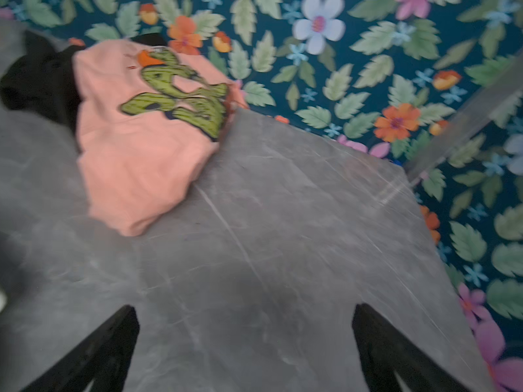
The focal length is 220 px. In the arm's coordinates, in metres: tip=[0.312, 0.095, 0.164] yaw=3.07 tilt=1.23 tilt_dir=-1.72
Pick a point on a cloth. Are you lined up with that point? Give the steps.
Cloth: pixel (155, 110)
Where the gripper would land if lowered straight down: (206, 364)
Gap right in the image ≈ -0.103 m
Gap up in the image ≈ 0.246 m
Image right, in the arm's axes = (cos(yaw), sin(yaw)) = (cos(3.07), sin(3.07)) = (-0.997, 0.072)
Image up, in the arm's axes = (-sin(yaw), cos(yaw)) = (-0.072, -0.997)
Move = gap right · image right + gap up · image up = -0.103 · (-0.997, 0.072) + 0.246 · (-0.072, -0.997) = (0.085, -0.253) m
New position = tip + move = (0.312, 0.095) + (0.085, -0.253) = (0.397, -0.158) m
Distance to move = √(0.085² + (-0.253)²) = 0.267 m
Lined up (within 0.02 m)? 0.267 ≥ 0.02, so no
